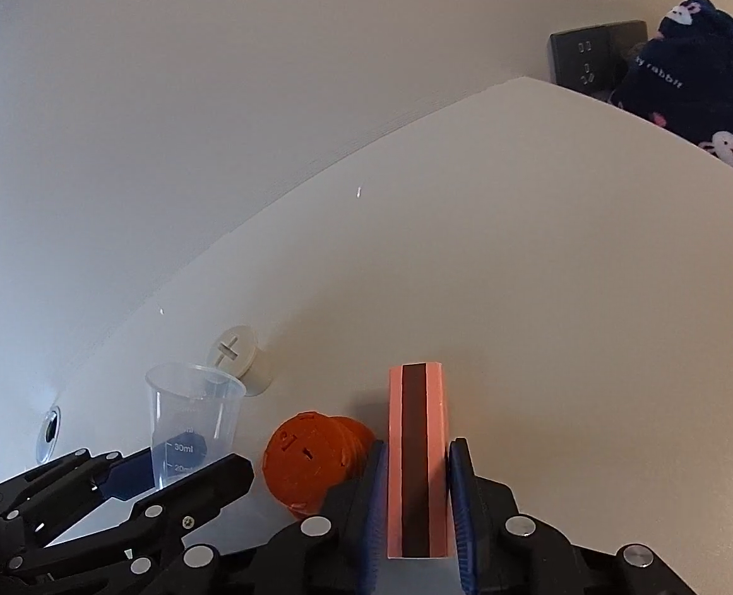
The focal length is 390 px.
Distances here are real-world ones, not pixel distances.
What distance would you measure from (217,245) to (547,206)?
246 millimetres

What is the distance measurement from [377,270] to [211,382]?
0.10 meters

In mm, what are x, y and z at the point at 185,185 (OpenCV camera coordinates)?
(-140, -89, 268)

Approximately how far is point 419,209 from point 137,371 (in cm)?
22.9

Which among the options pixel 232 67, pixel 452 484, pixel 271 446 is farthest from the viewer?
pixel 232 67

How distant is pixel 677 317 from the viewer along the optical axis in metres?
0.13

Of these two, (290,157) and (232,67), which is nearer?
(232,67)

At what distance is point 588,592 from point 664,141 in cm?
28.0

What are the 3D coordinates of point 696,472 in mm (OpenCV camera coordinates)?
(115, 58, 89)

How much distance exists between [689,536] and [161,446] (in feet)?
0.65

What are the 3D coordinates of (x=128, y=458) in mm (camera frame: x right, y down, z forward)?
(-111, 66, 141)

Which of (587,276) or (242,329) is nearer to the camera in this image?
(587,276)

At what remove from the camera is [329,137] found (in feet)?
0.96

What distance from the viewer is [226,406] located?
5.62 inches

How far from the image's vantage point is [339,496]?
0.09 m

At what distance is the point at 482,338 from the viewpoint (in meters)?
0.16

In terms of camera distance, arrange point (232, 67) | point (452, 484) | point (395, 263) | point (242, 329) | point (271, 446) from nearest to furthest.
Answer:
1. point (452, 484)
2. point (271, 446)
3. point (242, 329)
4. point (395, 263)
5. point (232, 67)

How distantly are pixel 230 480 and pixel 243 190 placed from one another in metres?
0.23

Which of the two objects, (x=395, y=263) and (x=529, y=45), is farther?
(x=529, y=45)

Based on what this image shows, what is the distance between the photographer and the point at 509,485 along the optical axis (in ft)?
0.39

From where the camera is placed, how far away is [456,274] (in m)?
0.19

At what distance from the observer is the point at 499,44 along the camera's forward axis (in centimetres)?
28.6

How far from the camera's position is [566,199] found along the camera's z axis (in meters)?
0.19
